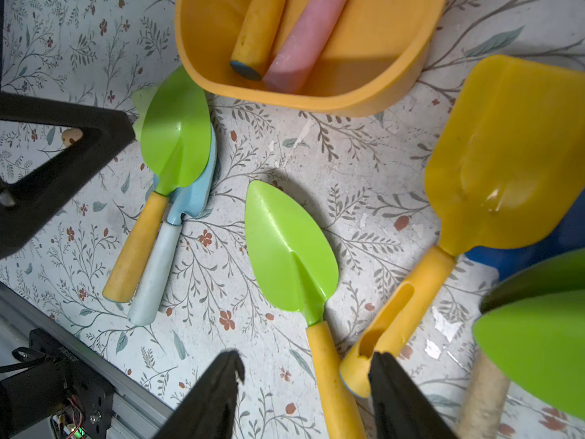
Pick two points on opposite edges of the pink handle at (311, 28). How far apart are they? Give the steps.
Actual size: about 2.4 cm
Endpoints: (297, 20), (328, 39)
Size in the image = sqrt((328 - 297)^2 + (39 - 20)^2) = 36 px
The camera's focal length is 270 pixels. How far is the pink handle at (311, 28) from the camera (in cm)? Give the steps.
Distance = focal length * actual size / size in the image = 270 * 2.4 / 36 = 18.0 cm
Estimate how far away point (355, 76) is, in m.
0.195
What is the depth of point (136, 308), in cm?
27.4
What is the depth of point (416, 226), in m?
0.184
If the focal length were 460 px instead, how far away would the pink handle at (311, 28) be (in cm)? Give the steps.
Distance = focal length * actual size / size in the image = 460 * 2.4 / 36 = 30.7 cm
